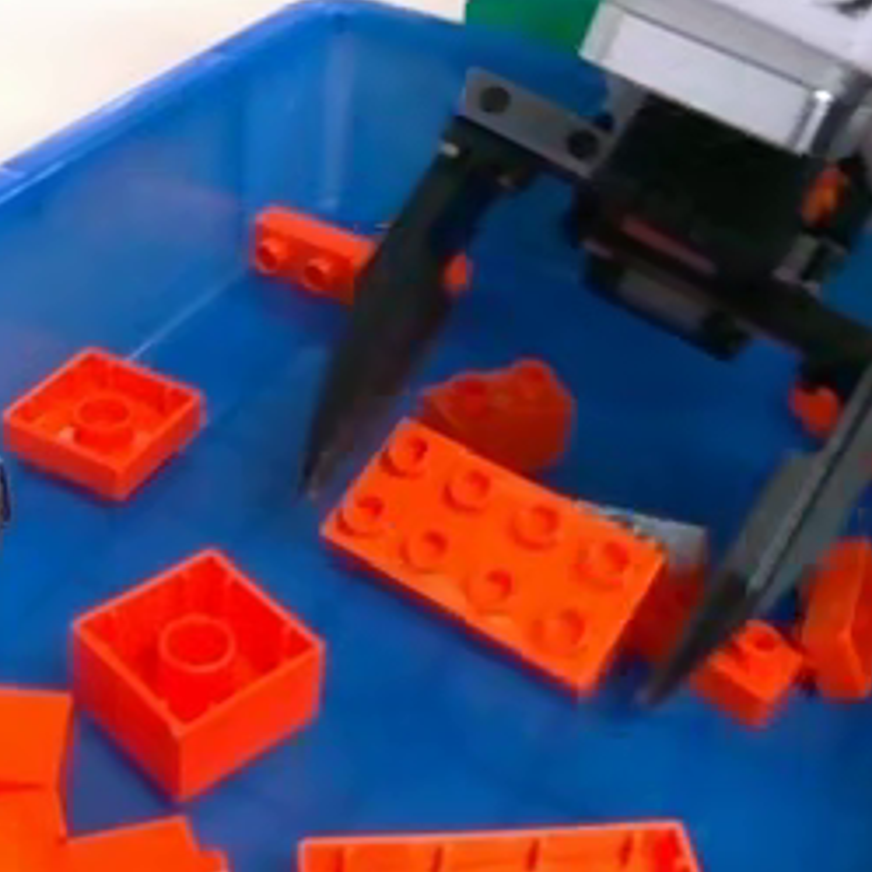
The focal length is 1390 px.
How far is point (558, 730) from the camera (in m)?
0.238
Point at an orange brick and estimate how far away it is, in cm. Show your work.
Location: (450, 527)
Endpoints: (359, 479), (626, 625)
Size in pixels = √((626 − 359)² + (625 − 479)²) = 304 px
Actual size ≈ 5.8 cm
Distance from the camera = focal length × actual size ÷ size in pixels = 1390 × 5.8 ÷ 304 = 26.5 cm
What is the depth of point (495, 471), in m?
0.265
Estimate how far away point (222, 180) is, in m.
0.330
